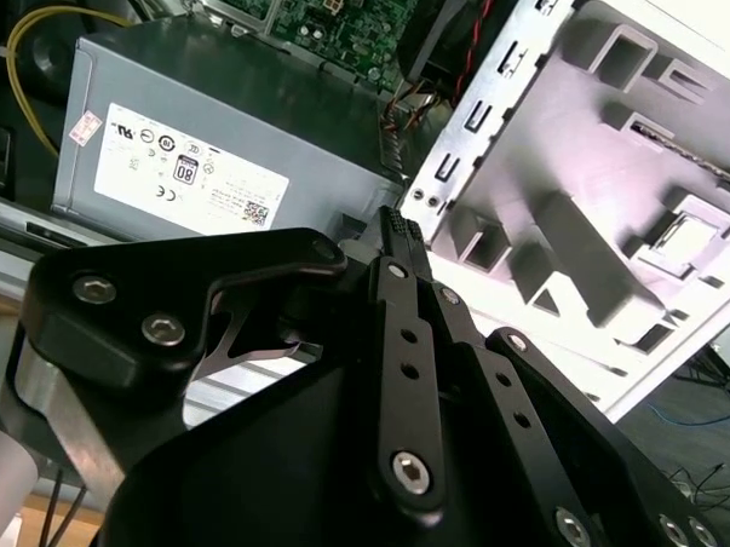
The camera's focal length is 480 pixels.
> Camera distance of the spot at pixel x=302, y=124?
Approx. 212 millimeters
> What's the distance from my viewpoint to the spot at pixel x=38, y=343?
Approx. 72 millimeters
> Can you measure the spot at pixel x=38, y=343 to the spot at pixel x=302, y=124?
Approx. 161 millimeters
